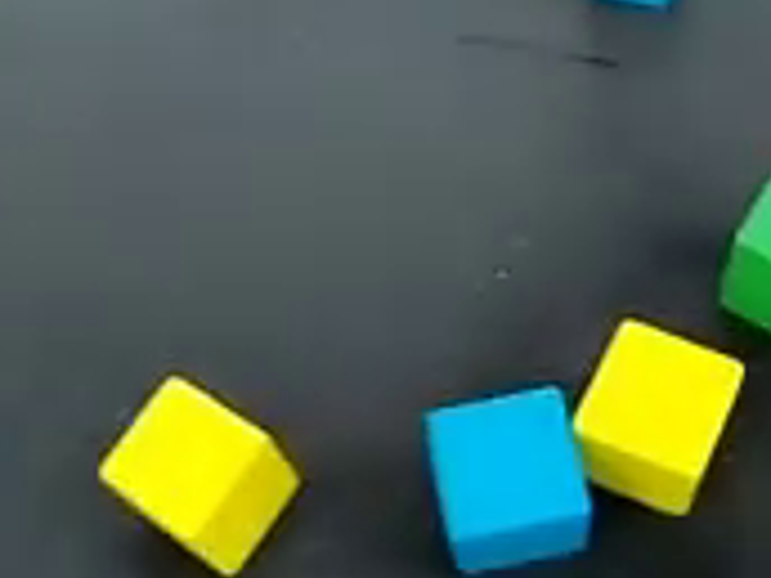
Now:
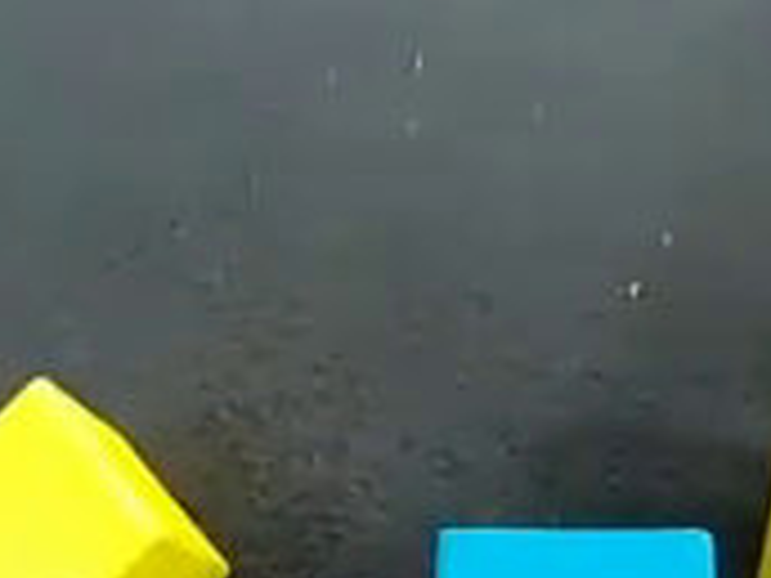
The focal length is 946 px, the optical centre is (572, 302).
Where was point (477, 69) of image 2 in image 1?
[377, 171]
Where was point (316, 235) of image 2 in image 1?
[299, 288]
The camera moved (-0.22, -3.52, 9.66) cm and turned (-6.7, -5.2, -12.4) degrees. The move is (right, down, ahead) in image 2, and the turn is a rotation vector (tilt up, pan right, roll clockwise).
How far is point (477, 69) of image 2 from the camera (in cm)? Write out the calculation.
Match in image 1: (377, 171)
Lens distortion: small
Corrected for the turn = (377, 171) rotated by (6.7, 5.2, 12.4) degrees = (506, 29)
Disparity in y = 29 - 69 = -40 px
Pixels from centre = 29 - 302 = -273 px
Depth = (focal length * move down - pixels from centre * move ahead) / disparity = (946 * (-3.52) - (-273) * 9.66) / (-40) = (-3329.92 - (-2637.18)) / (-40) = -692.74 / (-40) = 17.3 cm
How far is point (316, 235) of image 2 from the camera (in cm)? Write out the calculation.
Match in image 1: (299, 288)
Lens distortion: small
Corrected for the turn = (299, 288) rotated by (6.7, 5.2, 12.4) degrees = (408, 130)
Disparity in y = 130 - 235 = -105 px
Pixels from centre = 130 - 302 = -172 px
Depth = (focal length * move down - pixels from centre * move ahead) / disparity = (946 * (-3.52) - (-172) * 9.66) / (-105) = (-3329.92 - (-1661.52)) / (-105) = -1668.4 / (-105) = 15.9 cm
